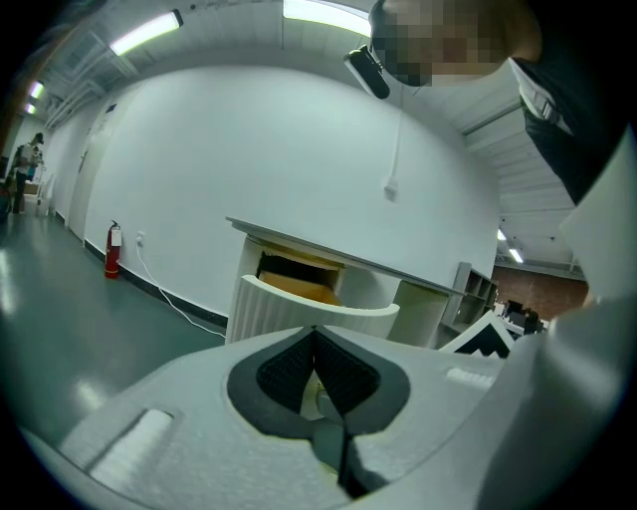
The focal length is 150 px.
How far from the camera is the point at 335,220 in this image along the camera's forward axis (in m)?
0.96

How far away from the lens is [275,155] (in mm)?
874

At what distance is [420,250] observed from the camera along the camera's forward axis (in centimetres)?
107.2

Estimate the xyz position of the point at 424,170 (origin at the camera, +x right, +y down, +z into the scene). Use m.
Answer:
(0.905, -0.696, 1.029)

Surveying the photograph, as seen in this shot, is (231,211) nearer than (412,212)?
Yes

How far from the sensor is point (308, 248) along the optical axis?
32.3 centimetres

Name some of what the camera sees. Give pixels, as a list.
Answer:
- fire extinguisher (113,249)
- drawer (319,309)

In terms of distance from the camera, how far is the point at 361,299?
3.378 ft

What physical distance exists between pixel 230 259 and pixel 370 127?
141.0cm

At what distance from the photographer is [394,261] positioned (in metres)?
1.04

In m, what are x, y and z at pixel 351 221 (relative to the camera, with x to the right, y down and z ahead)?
(0.225, -0.206, 0.974)

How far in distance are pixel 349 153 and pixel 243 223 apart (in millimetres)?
961

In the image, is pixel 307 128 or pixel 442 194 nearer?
pixel 307 128

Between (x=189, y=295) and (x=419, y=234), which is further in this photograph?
(x=419, y=234)

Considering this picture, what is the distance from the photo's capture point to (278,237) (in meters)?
0.31

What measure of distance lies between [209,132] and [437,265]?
2.12m

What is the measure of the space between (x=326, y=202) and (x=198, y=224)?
87.3 cm

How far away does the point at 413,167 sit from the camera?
1011mm
